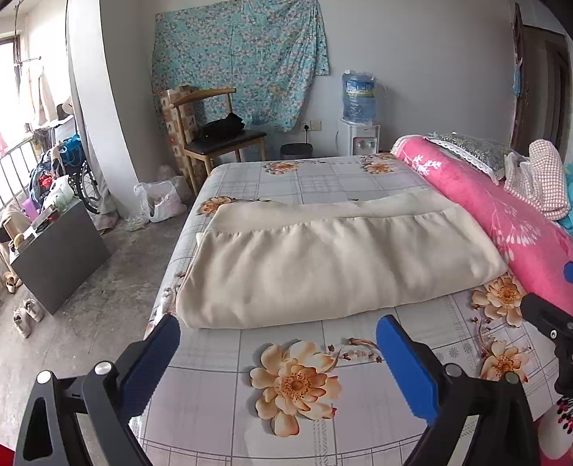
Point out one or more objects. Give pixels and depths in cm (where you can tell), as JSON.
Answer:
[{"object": "bed", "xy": [203, 413], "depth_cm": 19.3}, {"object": "rolled pink blanket", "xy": [512, 230]}]

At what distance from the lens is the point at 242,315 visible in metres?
0.273

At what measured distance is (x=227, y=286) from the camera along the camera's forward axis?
30.7cm

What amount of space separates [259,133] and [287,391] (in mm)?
1336

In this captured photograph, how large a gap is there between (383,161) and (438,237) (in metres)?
0.404

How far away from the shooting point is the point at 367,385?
0.212 metres

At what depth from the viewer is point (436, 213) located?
0.384 meters

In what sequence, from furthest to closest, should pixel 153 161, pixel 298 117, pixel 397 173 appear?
1. pixel 298 117
2. pixel 153 161
3. pixel 397 173

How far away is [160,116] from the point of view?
1.586 m

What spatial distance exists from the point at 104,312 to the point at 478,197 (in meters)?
1.443

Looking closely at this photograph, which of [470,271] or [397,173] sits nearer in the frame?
[470,271]

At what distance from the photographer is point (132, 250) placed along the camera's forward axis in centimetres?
121.1

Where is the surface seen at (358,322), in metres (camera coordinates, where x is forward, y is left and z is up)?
(0.279, -0.091, -0.109)

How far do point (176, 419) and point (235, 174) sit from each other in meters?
0.608

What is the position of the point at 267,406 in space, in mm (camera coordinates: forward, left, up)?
(203, 18, -176)

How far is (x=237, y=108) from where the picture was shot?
5.587ft

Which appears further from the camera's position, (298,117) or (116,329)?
(298,117)

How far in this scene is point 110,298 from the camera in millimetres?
926
